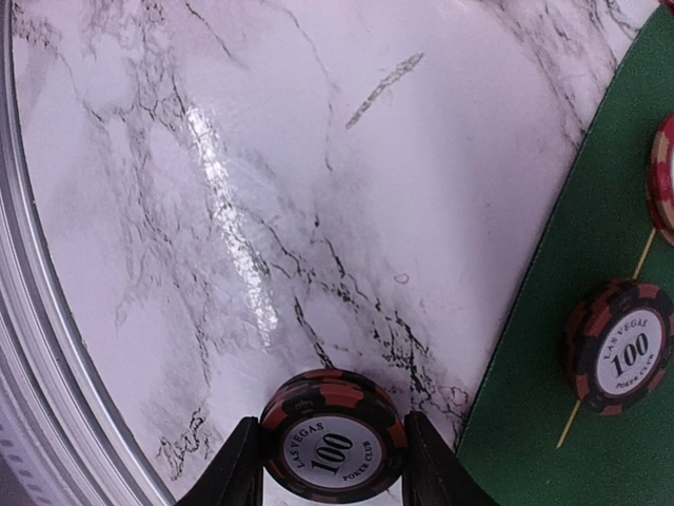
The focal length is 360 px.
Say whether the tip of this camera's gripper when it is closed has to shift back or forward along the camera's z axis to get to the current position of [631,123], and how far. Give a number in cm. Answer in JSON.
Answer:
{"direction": "back", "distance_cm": 1.7}

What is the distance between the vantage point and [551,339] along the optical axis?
89 millimetres

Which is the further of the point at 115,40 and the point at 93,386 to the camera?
the point at 93,386

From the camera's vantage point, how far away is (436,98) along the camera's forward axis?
0.084 meters

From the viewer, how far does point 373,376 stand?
9.7cm

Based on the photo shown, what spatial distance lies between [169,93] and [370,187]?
6.3cm

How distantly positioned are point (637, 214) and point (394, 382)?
8.9 centimetres

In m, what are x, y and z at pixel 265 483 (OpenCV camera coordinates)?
(-0.022, 0.081, 0.107)

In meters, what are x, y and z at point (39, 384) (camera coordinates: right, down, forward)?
(-0.124, 0.057, 0.113)

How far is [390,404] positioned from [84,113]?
128 millimetres

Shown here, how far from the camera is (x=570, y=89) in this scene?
0.261 ft

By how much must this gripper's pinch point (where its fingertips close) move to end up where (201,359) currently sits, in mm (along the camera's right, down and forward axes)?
(-39, -19, 8)

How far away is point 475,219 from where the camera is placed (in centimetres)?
8.8

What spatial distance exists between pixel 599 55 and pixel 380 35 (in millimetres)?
68

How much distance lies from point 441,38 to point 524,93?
0.087ft

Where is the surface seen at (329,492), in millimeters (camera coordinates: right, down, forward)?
(0, 67, 85)

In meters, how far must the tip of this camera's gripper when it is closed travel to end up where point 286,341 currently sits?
0.030

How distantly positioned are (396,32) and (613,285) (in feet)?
0.297

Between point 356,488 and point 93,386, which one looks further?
point 93,386

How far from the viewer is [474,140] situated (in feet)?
0.279

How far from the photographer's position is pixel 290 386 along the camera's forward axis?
9.3cm

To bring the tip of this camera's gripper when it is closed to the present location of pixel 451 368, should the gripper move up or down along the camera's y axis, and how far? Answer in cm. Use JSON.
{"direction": "up", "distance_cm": 1.9}

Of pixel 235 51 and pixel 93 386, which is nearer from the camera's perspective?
pixel 235 51

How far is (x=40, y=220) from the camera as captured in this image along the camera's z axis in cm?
10.1

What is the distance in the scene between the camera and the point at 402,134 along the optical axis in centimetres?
8.7
